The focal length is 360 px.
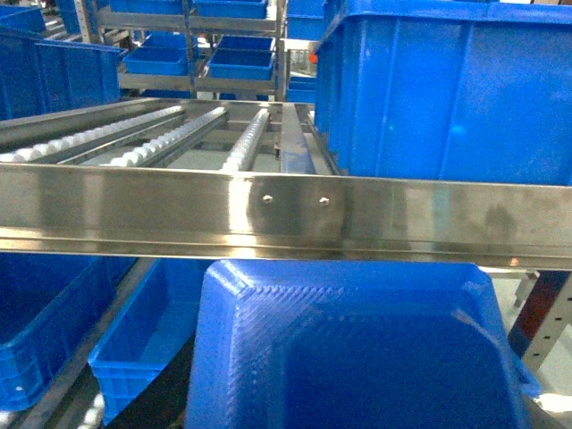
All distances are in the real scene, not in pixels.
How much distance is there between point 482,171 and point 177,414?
37.6 centimetres

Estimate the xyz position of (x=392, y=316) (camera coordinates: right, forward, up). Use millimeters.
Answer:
(19, 69, -18)

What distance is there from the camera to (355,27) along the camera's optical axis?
1.054 feet

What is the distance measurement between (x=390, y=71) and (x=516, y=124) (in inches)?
5.32

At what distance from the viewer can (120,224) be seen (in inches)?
14.46

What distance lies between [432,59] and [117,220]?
336 mm

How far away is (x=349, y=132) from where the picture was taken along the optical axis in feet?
1.204

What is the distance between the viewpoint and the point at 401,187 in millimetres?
353

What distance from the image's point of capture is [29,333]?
2.173ft

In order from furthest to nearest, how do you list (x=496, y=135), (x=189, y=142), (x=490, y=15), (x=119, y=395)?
(x=189, y=142), (x=119, y=395), (x=496, y=135), (x=490, y=15)

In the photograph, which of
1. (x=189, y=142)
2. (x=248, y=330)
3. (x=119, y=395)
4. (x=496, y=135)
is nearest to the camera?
(x=248, y=330)

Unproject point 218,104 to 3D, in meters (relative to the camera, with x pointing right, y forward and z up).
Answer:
(-0.253, 1.203, 0.399)

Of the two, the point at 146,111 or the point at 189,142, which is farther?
the point at 146,111

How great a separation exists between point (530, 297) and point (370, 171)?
530 mm

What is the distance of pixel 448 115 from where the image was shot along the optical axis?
340mm

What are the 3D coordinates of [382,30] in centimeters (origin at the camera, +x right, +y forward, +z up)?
(7.5, 31.0, 16.6)

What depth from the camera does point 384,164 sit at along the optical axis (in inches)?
14.14

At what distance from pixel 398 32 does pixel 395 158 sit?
112 mm

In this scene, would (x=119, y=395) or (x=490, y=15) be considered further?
(x=119, y=395)

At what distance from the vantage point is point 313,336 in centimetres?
6.5

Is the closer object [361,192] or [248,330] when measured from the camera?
[248,330]

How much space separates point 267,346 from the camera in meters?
0.064

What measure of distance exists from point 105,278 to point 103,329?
0.150m
